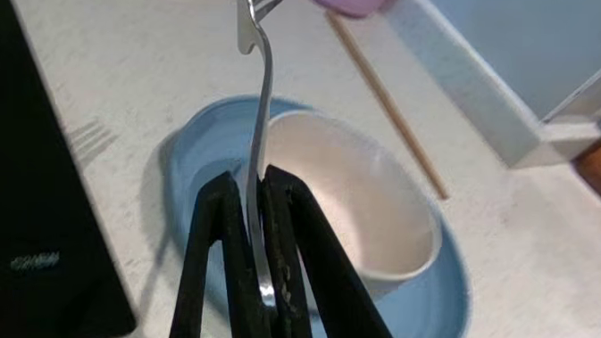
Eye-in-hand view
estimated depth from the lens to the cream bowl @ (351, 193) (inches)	14.3
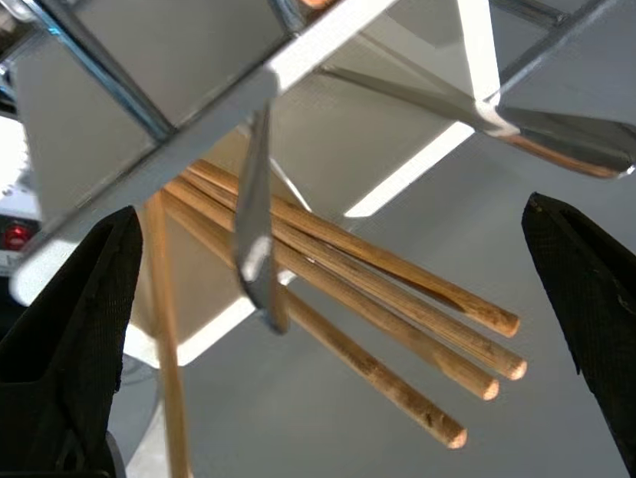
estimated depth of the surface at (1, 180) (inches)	17.0
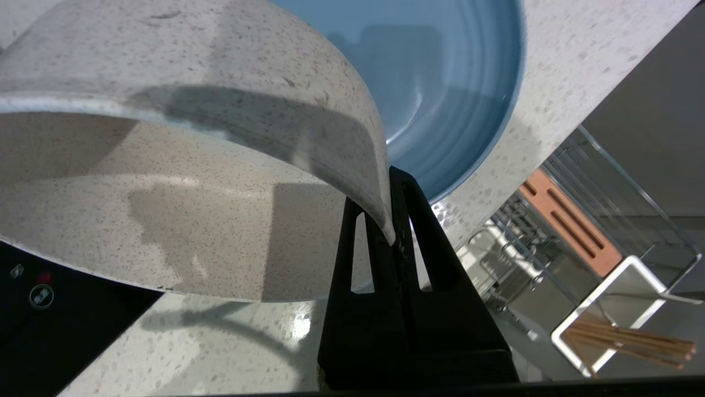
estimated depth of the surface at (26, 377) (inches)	7.7
